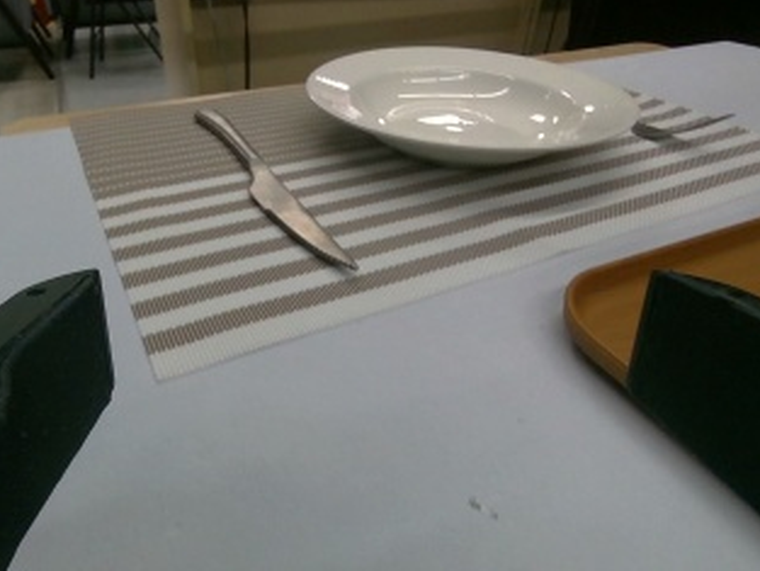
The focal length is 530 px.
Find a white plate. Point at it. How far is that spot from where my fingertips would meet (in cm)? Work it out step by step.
Where the fingertips would meet: pixel (360, 288), depth: about 11.2 cm
White plate: pixel (469, 108), depth: about 40.3 cm
Forward = object depth - fingertip depth = 40.3 - 11.2 = 29.1 cm
Right of the fingertips: about 11.0 cm
Down from the fingertips: about -13.3 cm
Straight-line distance = sqrt(forward^2 + right^2 + down^2) = sqrt(29.1^2 + 11.0^2 + (-13.3)^2) = 33.8 cm
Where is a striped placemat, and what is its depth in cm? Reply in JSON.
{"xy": [435, 224], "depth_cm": 27.7}
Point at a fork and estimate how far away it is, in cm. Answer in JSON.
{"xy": [685, 127], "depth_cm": 39.9}
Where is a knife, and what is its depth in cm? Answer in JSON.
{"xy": [282, 207], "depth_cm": 28.3}
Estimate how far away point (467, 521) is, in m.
0.148
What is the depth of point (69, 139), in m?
0.370
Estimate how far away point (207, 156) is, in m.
0.345
